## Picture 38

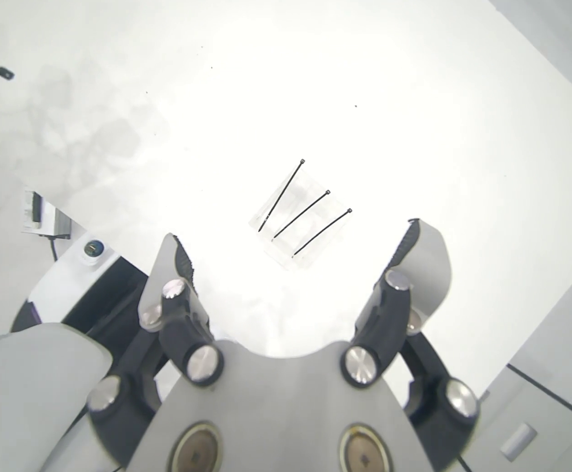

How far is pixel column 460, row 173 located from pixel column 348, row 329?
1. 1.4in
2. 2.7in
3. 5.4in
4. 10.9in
4
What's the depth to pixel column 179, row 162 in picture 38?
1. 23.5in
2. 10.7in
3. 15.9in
2
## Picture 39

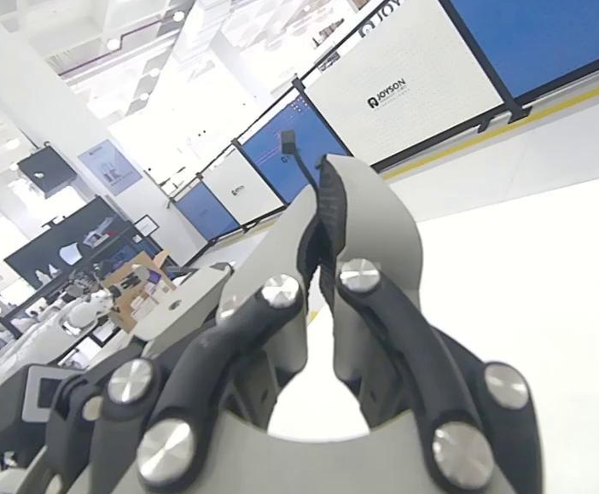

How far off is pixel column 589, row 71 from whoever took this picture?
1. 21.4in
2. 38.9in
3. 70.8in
3
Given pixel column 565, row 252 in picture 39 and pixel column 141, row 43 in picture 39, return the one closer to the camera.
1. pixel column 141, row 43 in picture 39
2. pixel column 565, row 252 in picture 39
2
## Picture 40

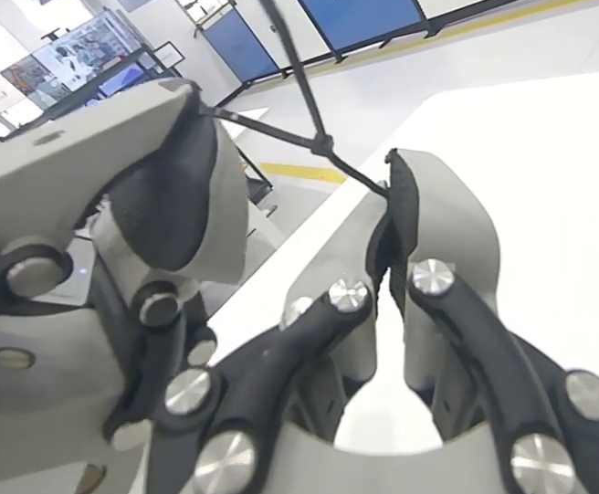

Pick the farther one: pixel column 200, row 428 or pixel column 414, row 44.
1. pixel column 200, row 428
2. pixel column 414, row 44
2
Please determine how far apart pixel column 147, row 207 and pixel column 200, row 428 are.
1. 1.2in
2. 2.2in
2
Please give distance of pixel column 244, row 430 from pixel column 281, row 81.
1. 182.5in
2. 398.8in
1
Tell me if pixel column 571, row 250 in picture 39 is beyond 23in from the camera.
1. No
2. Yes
1
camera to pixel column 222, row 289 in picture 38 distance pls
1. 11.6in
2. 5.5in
1
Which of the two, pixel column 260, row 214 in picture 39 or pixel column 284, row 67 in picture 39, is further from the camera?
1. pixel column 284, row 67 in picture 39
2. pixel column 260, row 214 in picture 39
1
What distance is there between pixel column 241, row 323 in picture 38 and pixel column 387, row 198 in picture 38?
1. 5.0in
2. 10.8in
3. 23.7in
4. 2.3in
2
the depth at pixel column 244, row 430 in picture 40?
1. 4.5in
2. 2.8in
2
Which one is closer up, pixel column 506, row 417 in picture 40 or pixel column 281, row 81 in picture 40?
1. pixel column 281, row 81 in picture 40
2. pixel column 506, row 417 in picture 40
2
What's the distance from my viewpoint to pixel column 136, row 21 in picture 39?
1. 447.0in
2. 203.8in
2
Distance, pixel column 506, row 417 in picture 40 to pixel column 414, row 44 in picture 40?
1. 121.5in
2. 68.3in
1
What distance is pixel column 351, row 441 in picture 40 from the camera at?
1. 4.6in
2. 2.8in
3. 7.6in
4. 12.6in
4
